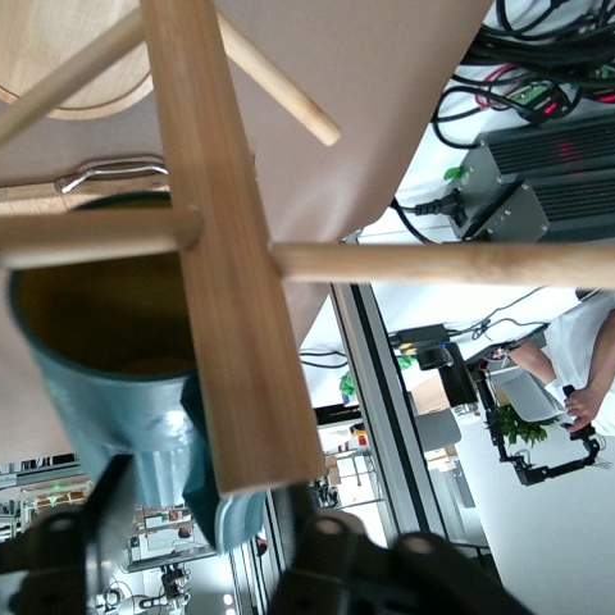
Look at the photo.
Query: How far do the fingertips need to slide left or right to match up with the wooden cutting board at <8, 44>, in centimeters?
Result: left by 12.9 centimeters
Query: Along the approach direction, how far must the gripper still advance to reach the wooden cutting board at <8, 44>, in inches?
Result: 6.0 inches
